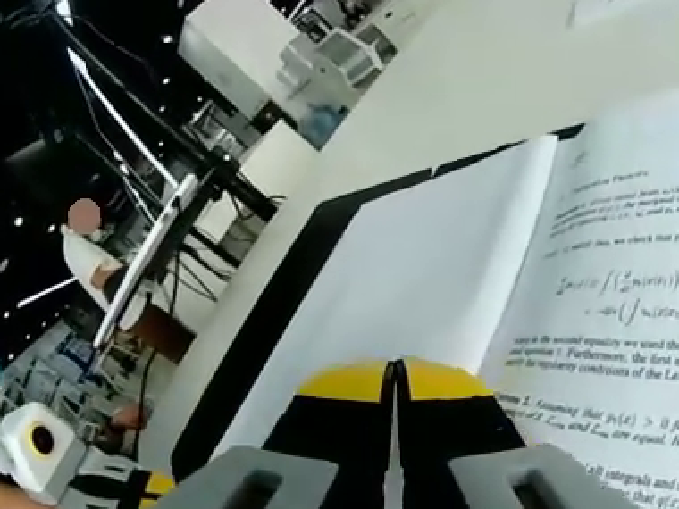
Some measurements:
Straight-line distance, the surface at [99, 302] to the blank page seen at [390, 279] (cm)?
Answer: Roughly 231.4 centimeters.
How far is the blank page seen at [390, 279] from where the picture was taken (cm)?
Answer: Roughly 19.5 centimeters.
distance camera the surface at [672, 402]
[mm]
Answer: Roughly 54 millimeters.
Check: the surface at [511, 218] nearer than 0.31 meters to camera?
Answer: Yes.
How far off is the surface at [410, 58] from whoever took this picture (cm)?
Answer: Roughly 54.8 centimeters.
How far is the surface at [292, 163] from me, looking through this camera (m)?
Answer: Roughly 1.935 meters.
